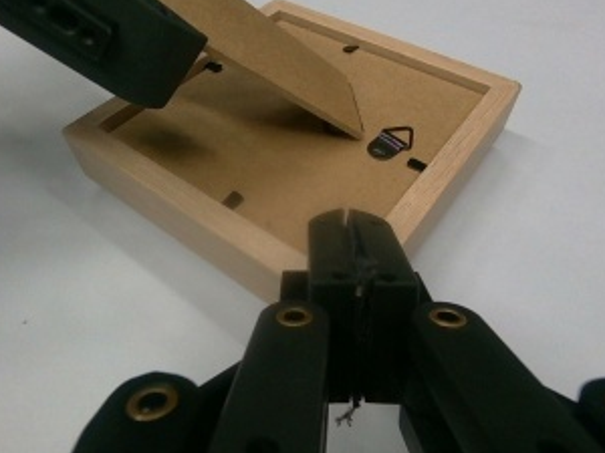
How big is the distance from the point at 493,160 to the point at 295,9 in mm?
112

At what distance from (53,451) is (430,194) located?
0.126 metres

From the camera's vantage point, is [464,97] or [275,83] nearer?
[275,83]

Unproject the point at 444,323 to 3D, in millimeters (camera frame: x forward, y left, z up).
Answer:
(70, -23, -15)

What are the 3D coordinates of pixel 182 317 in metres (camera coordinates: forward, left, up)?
(0.140, 0.038, -0.029)

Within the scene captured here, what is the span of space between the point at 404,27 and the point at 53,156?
0.195 m

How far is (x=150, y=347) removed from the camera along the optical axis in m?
0.134

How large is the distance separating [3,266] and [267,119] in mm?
107

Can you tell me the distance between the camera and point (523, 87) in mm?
213

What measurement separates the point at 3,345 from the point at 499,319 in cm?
15.5

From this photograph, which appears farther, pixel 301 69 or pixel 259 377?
pixel 301 69

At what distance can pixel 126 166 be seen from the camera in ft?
0.465

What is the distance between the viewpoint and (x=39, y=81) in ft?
0.730

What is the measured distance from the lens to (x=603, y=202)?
0.167 metres

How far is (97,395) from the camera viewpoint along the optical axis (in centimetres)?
12.5

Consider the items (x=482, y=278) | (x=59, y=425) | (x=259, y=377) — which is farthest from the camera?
(x=482, y=278)

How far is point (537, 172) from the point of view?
6.99 inches

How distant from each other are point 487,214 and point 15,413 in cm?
16.6

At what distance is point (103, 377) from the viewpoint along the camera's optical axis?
0.422ft

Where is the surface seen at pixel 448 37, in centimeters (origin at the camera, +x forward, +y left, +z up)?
(24.2, -8.1, 10.5)

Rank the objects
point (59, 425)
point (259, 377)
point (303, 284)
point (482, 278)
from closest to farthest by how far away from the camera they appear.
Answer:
1. point (259, 377)
2. point (303, 284)
3. point (59, 425)
4. point (482, 278)

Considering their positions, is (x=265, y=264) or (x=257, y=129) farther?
(x=257, y=129)

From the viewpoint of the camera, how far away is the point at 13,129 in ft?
0.654
